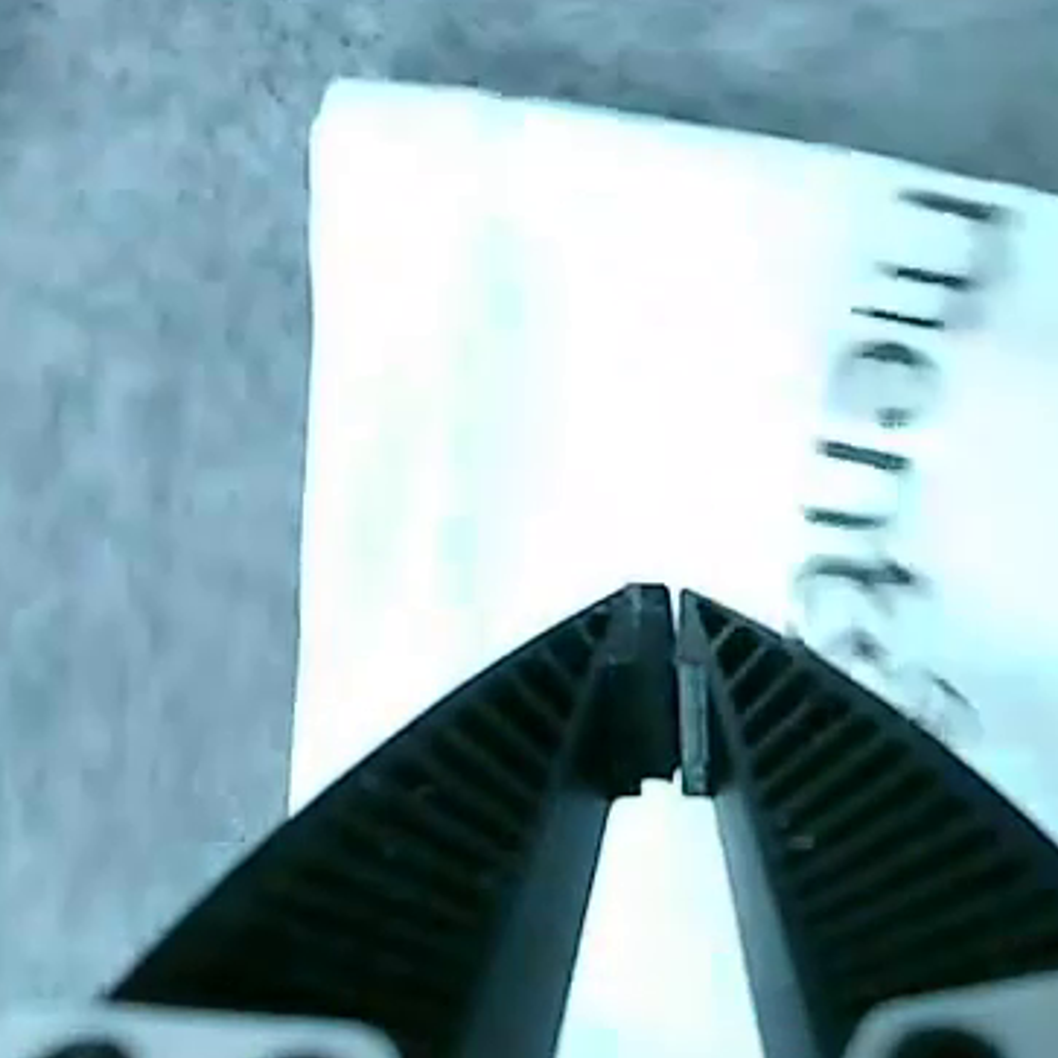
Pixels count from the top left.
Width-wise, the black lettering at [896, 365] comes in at 0.4 inches.
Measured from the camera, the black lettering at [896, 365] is 5.8 inches away.
